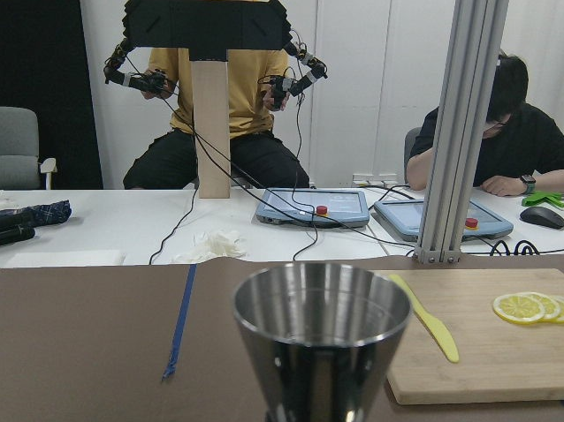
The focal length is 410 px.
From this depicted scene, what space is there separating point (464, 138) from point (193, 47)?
782mm

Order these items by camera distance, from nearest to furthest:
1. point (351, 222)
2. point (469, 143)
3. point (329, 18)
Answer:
1. point (469, 143)
2. point (351, 222)
3. point (329, 18)

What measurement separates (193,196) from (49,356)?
32.84 inches

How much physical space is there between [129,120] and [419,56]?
1.738 meters

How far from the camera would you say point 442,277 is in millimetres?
601

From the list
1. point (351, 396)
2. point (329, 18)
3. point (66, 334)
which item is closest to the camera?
point (351, 396)

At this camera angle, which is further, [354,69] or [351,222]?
[354,69]

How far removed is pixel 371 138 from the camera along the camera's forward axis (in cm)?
258.6

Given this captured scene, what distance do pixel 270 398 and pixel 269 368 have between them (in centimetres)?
2.2

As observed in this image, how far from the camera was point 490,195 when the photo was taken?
1.323m

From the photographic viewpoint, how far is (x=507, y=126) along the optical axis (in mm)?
1363

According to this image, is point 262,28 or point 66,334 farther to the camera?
point 262,28

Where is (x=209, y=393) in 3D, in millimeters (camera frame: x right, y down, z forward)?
(-73, 184, 412)

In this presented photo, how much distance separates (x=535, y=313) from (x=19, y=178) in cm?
229.3

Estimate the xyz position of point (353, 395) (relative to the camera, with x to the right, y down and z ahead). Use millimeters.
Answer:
(36, 95, 209)

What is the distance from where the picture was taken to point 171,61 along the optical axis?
158.6 cm

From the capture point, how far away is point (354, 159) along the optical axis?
8.616ft

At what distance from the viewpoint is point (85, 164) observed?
2.294 metres

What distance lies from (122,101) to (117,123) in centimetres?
13.0

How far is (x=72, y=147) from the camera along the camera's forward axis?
2253mm

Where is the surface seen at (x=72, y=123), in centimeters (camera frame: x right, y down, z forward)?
(-112.4, -47.3, 221.1)

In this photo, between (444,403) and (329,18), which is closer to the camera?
(444,403)

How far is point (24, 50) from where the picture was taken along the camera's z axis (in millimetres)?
2050
